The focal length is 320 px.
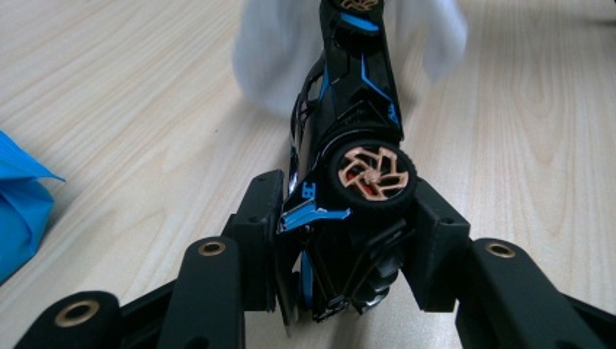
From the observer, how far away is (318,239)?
0.076 meters

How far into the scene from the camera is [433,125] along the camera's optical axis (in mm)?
180

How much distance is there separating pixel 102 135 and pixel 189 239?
0.286 ft

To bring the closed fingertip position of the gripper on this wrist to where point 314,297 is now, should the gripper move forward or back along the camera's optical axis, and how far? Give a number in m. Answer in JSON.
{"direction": "back", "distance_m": 0.030}

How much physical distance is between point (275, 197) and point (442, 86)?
16.4 centimetres

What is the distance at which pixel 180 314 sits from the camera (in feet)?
0.166

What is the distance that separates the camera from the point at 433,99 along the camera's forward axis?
0.194 m

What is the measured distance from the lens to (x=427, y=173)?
0.159 metres

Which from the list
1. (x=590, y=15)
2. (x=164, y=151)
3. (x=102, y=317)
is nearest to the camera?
(x=102, y=317)

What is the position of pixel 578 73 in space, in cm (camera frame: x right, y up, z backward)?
(18.4, 6.9, -21.2)

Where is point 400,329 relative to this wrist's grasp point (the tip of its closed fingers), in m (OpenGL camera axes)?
(0.025, -0.050, -0.003)

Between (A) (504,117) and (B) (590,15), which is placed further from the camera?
(B) (590,15)

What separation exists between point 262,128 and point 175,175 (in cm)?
5.2

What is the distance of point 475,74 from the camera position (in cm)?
20.9

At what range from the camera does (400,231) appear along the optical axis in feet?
0.248

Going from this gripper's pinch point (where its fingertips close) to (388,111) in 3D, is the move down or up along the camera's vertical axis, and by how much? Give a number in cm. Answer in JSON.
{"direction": "up", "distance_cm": 2.4}

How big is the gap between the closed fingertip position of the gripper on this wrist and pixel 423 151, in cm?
7.8

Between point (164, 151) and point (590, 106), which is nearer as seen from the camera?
point (164, 151)

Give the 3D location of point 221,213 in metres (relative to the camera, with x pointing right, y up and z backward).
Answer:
(-0.040, -0.018, -0.145)

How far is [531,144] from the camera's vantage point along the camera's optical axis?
0.566 ft

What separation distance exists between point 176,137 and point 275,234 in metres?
0.122

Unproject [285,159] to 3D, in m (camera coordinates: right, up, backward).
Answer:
(-0.012, 0.008, -0.164)

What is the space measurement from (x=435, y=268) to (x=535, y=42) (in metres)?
0.248

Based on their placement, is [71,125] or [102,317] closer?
[102,317]

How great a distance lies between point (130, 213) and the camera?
0.145 m

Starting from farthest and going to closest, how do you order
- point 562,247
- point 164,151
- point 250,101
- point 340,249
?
point 250,101 → point 164,151 → point 562,247 → point 340,249
